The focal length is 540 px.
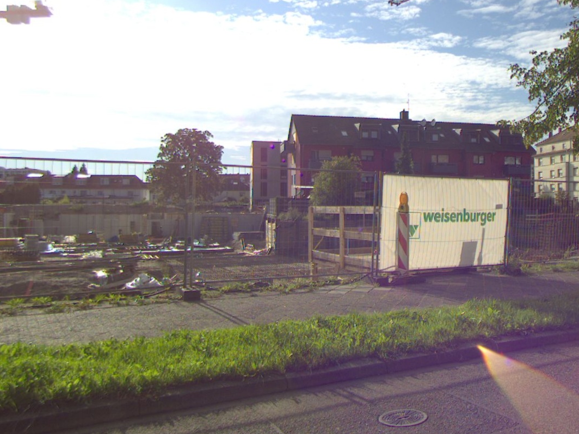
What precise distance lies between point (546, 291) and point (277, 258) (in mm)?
32546

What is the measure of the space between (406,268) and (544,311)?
361 cm

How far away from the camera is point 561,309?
22.5 ft

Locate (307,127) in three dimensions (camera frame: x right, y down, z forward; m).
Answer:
(2.42, -11.32, 69.99)

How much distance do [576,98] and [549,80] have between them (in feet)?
3.47

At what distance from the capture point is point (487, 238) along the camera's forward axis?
11.0m

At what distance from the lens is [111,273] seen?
2878 cm

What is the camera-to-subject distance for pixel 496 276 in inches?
401

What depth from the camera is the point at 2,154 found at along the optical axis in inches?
286

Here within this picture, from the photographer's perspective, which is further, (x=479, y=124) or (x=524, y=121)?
(x=479, y=124)

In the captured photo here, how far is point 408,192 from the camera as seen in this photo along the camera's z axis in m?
9.99

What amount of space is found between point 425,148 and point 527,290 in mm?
65663

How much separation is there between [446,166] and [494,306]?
219 ft

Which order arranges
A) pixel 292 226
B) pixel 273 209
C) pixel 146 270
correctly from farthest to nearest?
pixel 273 209 > pixel 292 226 > pixel 146 270

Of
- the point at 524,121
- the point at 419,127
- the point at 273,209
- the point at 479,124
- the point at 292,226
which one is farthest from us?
the point at 479,124

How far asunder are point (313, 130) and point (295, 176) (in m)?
6.14

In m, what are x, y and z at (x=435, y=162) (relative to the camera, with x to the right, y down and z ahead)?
(19.72, -7.04, 70.45)

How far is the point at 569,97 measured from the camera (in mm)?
9351

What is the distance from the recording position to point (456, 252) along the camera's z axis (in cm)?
1064

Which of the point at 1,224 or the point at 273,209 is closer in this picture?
the point at 273,209

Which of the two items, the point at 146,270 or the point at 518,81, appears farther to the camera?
the point at 146,270

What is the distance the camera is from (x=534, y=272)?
1092cm

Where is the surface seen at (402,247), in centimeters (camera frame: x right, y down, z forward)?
(209, 55, 971)
